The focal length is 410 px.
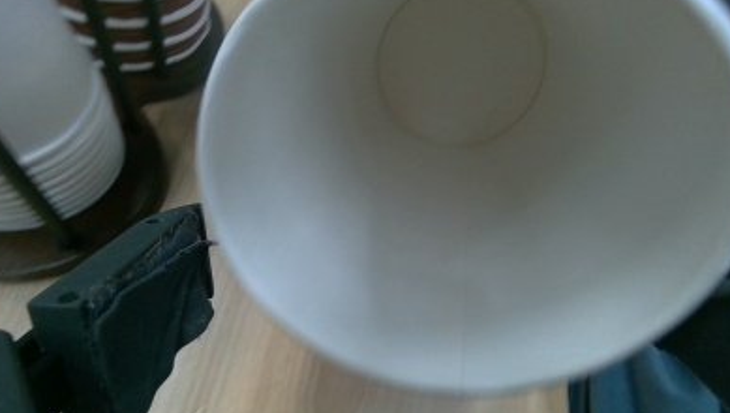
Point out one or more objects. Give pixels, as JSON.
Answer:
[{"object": "cup", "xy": [460, 175]}]

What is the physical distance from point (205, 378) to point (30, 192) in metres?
0.10

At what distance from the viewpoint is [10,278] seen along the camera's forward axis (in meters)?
0.17

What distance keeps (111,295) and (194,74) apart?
20.3 centimetres

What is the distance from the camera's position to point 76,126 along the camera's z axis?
15.0 centimetres

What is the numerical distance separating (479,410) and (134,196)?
0.20 metres

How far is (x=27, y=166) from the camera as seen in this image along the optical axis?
0.14 meters

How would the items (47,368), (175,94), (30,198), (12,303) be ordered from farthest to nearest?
(175,94), (12,303), (30,198), (47,368)

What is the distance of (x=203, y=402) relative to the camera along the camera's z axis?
16.9 centimetres

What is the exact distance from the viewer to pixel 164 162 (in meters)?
0.21

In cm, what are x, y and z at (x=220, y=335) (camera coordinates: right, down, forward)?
(-6.5, 5.8, 18.3)

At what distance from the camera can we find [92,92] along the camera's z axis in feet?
0.51

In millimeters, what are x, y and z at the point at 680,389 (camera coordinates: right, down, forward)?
(140, 81, 177)

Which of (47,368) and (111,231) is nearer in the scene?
(47,368)

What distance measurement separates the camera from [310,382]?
185mm

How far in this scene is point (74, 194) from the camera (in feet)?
0.55

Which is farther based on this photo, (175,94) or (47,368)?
(175,94)

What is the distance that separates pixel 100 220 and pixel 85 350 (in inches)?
5.77
